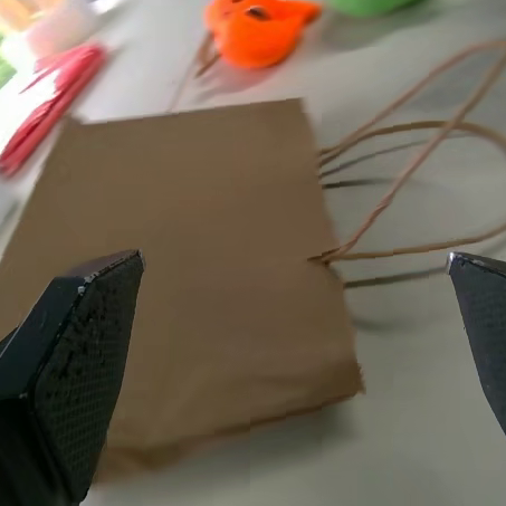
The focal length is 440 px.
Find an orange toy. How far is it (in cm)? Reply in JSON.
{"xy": [256, 26], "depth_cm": 33.8}
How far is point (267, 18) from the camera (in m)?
0.341
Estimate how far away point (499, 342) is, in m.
0.081
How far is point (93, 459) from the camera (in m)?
0.071
